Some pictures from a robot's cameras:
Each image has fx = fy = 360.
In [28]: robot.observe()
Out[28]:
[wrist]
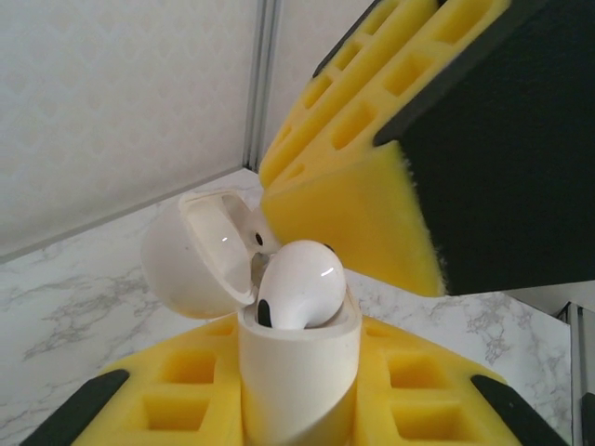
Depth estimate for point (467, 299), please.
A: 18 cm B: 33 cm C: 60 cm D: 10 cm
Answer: C
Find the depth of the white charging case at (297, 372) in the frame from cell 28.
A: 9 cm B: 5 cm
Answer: B
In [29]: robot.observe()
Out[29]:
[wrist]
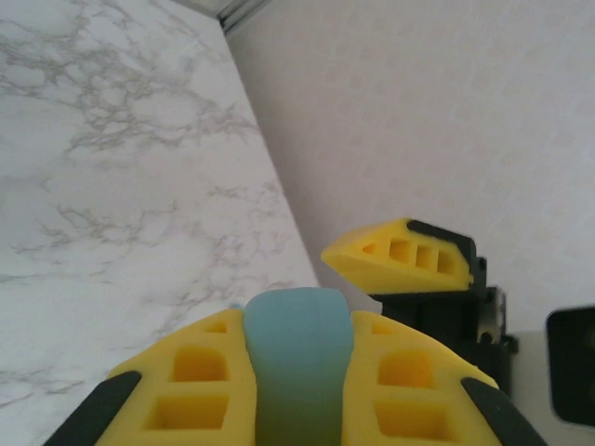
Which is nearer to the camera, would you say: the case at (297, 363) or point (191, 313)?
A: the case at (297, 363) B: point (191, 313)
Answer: A
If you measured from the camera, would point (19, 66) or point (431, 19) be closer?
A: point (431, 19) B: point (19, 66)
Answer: B
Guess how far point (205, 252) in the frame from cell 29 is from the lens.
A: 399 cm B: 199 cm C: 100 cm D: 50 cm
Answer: D
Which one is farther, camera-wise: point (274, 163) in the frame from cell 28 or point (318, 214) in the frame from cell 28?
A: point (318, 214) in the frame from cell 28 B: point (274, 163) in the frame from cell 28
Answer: B
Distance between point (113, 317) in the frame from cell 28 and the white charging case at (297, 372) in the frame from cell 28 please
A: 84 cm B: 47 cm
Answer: B
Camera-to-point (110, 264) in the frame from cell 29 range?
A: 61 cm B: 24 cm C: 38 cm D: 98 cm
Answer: C
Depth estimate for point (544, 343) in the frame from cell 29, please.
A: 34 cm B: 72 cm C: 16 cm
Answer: C
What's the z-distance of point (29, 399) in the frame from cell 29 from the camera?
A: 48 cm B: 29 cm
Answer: B
